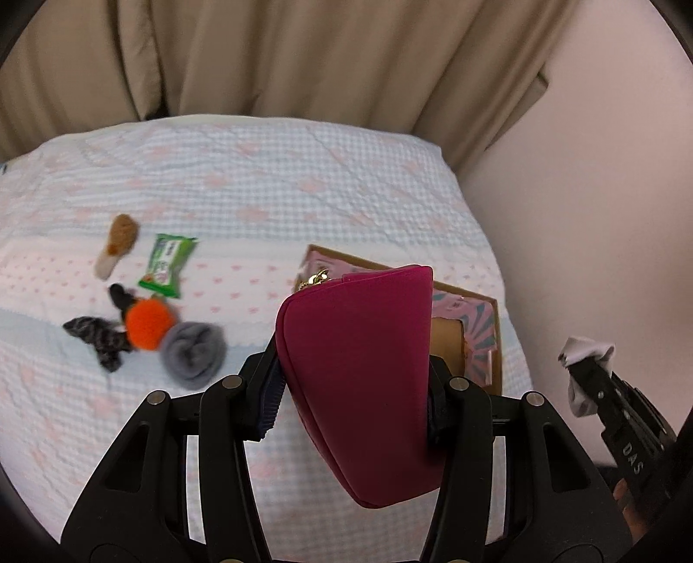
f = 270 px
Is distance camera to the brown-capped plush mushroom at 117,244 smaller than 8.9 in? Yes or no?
no

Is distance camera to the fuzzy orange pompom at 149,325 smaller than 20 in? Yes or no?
yes

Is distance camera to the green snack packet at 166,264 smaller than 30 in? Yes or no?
yes

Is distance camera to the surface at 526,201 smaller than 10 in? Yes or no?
no

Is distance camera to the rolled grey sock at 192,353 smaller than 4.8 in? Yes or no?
no

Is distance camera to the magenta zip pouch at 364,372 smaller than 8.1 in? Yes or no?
yes

